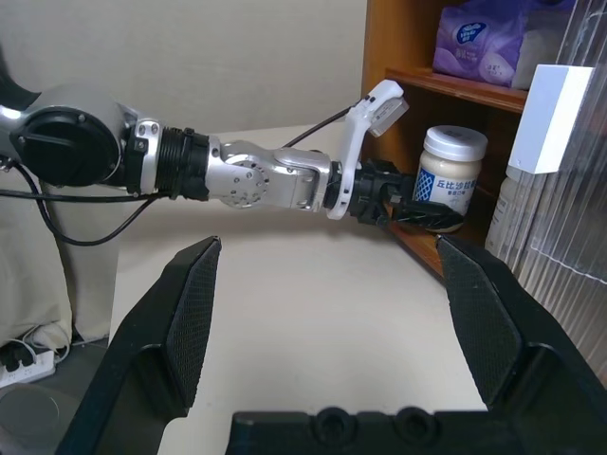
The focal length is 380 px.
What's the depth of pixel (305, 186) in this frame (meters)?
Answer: 0.333m
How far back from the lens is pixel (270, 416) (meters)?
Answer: 0.062m
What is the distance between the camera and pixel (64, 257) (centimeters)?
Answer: 105.1cm
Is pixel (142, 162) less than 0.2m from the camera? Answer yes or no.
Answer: no
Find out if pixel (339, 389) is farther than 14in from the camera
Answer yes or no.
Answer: no
